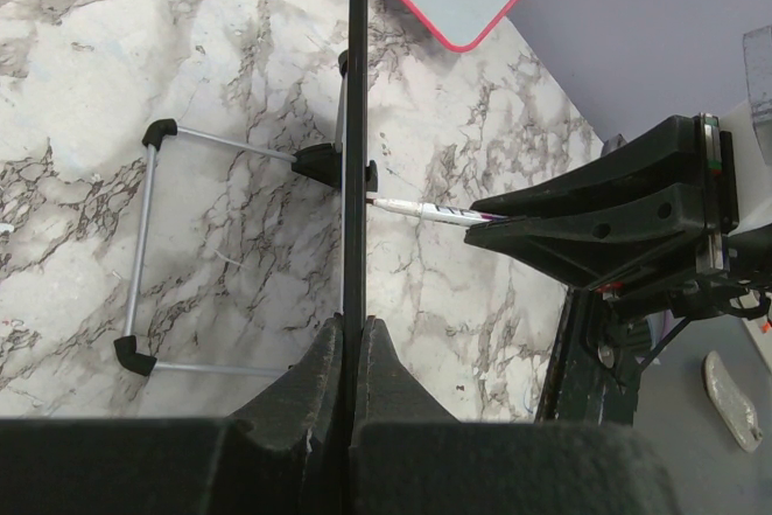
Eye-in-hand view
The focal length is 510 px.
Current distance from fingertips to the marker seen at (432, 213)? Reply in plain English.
Around 161 mm, I'd say.
